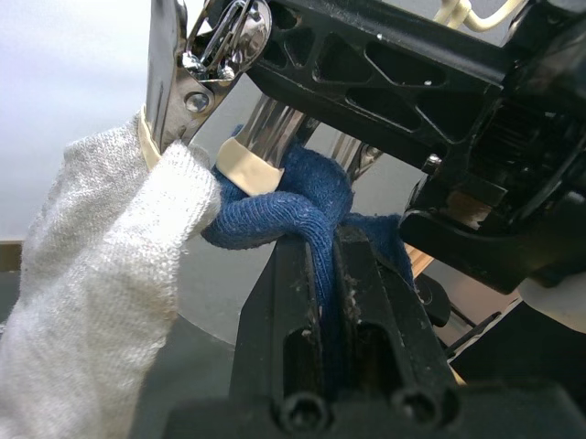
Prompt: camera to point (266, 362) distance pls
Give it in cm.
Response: 6.0

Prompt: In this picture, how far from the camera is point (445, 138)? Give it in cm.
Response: 8.1

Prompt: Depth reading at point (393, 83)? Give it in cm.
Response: 7.8

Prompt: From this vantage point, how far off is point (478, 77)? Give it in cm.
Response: 7.5

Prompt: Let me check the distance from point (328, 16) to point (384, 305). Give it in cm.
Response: 6.1

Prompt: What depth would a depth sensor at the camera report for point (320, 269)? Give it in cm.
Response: 8.2

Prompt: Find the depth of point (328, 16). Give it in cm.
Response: 7.7

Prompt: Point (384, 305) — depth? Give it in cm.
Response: 6.6

